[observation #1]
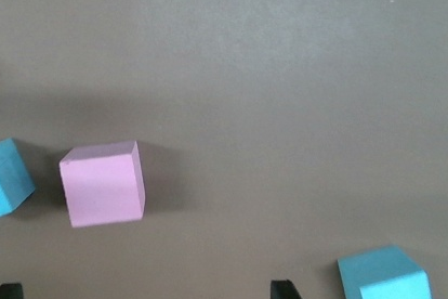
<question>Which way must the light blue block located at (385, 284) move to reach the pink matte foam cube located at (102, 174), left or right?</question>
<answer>Left.</answer>
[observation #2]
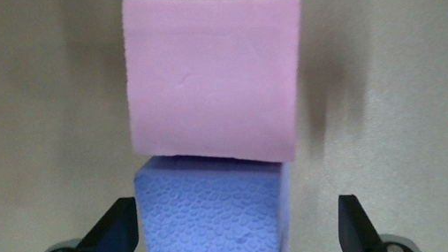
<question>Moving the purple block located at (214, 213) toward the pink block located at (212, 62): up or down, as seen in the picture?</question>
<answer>Up.</answer>
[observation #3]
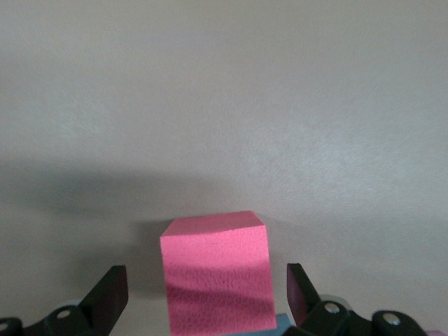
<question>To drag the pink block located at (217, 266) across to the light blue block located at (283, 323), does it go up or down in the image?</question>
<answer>Down.</answer>
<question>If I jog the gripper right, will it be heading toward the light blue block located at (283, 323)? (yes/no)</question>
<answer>Yes.</answer>
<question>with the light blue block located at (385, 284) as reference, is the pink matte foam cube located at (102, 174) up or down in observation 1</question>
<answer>Up.</answer>
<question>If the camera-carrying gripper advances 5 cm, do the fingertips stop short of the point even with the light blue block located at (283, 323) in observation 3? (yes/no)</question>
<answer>No.</answer>
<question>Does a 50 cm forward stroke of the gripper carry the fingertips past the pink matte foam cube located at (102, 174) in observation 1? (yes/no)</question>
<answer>Yes.</answer>
